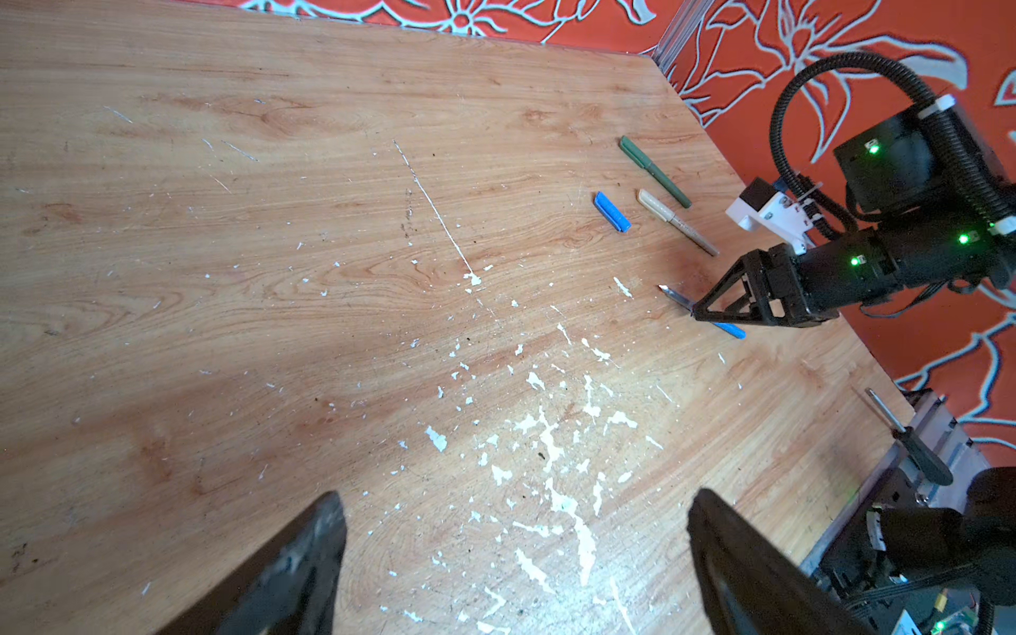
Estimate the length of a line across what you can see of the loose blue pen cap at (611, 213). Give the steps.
Actual size ≈ 5.9 cm
Endpoints: (594, 195), (627, 230)
Size in the image = √((627 - 594)² + (230 - 195)²) = 48 px
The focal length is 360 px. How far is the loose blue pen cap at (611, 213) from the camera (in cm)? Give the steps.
Distance = focal length · actual size / size in the image = 360 · 5.9 / 48 = 44.2 cm
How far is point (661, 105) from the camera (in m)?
0.643
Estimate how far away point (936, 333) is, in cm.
53.0
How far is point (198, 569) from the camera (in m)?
0.201
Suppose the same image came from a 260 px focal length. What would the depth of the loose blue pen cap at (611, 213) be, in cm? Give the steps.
Distance = focal length · actual size / size in the image = 260 · 5.9 / 48 = 32.0 cm
